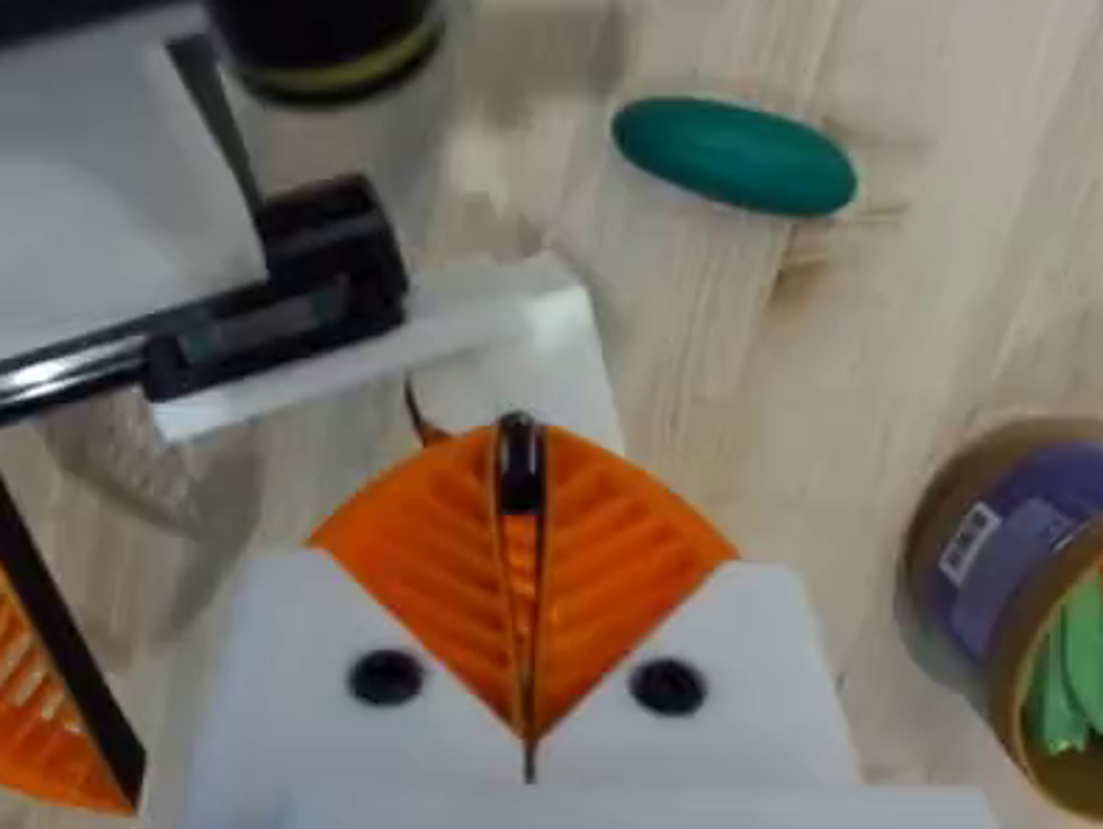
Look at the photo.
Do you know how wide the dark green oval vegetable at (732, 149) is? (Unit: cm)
About 3.4 cm
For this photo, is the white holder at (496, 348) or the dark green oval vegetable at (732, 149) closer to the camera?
The white holder
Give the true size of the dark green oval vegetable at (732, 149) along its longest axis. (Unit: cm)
About 9.0 cm
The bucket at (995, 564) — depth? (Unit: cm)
About 38.4 cm
